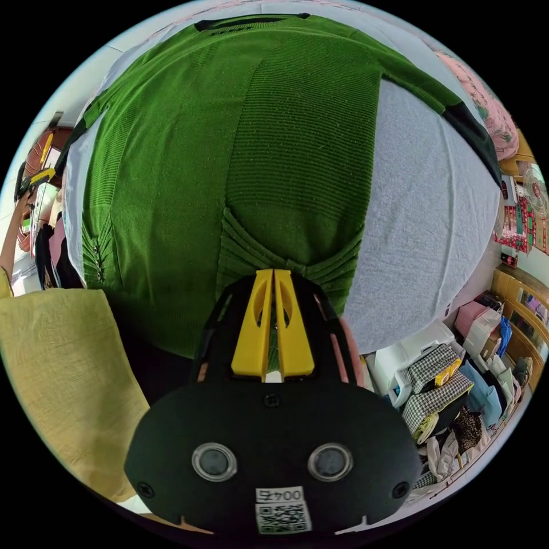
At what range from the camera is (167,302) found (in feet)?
0.644

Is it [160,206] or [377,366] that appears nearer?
[160,206]

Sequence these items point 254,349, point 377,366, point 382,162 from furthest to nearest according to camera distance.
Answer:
point 377,366 > point 382,162 > point 254,349

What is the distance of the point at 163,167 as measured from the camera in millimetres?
138

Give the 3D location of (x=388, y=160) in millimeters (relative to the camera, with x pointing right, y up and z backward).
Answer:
(130, 132, -124)

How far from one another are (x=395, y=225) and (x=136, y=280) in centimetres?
36.2

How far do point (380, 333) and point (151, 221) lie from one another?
0.351 metres

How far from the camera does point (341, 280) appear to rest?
16.3cm

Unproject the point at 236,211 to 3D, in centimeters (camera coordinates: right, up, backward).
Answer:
(-3.9, 6.7, -15.1)

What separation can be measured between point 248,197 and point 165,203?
106 mm

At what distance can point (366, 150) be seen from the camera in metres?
0.116

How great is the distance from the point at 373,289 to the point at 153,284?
295 mm

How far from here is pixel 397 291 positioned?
0.172 meters

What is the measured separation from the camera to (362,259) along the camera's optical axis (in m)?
0.163

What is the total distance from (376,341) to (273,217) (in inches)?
8.87

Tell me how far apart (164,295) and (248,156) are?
20.6 cm

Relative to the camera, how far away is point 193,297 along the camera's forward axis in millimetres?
190

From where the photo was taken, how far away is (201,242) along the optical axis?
0.543 feet

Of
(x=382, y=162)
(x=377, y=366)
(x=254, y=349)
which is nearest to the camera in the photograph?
(x=254, y=349)

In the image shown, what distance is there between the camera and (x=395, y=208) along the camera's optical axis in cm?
14.1

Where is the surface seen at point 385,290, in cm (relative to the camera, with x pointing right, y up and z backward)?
(14.2, -1.8, -17.3)

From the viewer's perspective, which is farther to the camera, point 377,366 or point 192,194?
point 377,366
